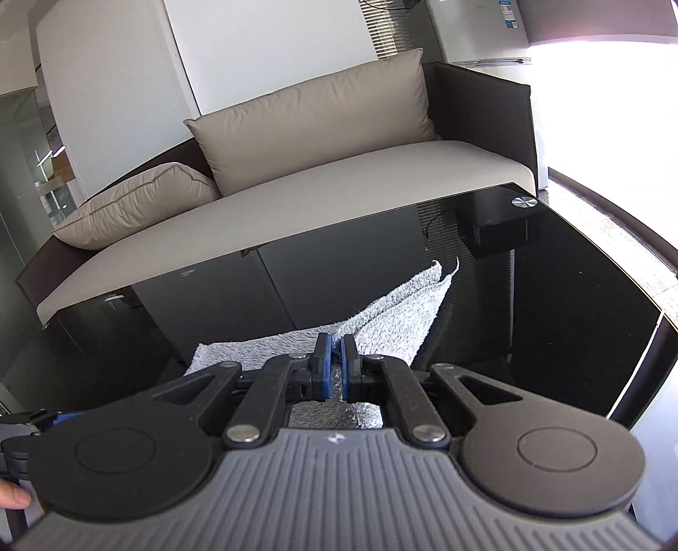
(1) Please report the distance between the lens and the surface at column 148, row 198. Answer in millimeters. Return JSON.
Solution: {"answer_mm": 1106}
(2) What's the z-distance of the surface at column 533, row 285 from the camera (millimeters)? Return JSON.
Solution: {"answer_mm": 254}
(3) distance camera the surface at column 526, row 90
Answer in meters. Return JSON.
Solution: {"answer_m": 0.521}
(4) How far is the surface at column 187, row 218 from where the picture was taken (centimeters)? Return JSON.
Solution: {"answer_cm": 106.2}
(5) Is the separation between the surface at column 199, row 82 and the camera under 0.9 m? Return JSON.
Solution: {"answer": false}
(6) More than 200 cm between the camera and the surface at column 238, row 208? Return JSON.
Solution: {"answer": false}
